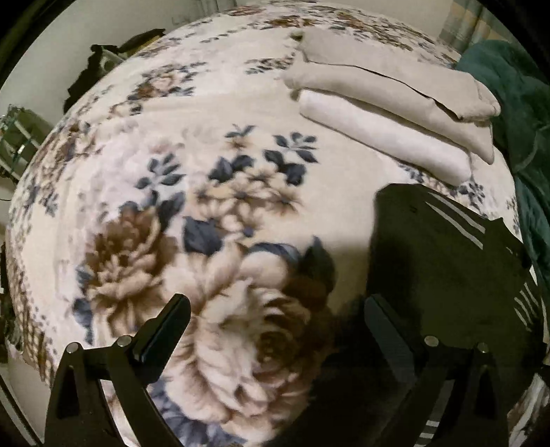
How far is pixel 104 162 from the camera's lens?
0.27 m

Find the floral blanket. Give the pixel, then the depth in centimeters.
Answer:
(191,177), 25.0 centimeters

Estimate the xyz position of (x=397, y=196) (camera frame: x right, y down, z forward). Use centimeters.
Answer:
(14.0, -3.2, 21.7)

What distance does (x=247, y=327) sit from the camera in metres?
0.19

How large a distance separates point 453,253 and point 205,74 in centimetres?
49.8

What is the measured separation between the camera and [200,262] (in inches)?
8.26

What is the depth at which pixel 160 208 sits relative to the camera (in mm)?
235

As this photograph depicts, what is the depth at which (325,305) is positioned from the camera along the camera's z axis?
197 mm

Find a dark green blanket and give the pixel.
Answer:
(520, 111)

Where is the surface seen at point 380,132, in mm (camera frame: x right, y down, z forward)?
(138, -121, 241)

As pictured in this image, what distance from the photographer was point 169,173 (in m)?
0.25

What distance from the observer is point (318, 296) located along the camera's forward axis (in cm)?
20.0

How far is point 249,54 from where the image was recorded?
0.37 meters

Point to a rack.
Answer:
(16,134)

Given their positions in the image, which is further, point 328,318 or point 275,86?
point 275,86

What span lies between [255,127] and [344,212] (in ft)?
0.54

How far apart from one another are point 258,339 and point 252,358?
0.068 feet

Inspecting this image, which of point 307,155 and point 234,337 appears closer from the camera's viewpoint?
point 234,337

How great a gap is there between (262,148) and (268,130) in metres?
0.03
